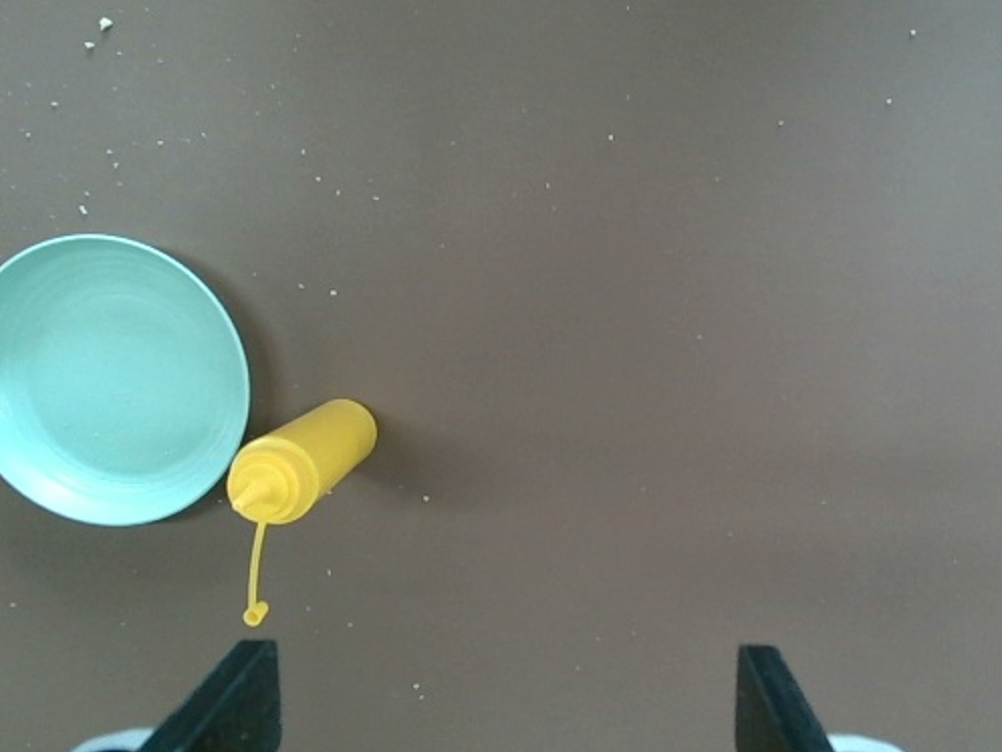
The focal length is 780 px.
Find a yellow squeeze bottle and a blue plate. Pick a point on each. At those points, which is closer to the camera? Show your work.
Yellow squeeze bottle: pixel (301, 460), depth ≈ 40.9 cm
Blue plate: pixel (103, 373), depth ≈ 54.1 cm
Compare the depths: 40.9 < 54.1
Closer: yellow squeeze bottle
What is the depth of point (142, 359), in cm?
53.9
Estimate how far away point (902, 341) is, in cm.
53.9
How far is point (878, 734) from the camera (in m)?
0.583
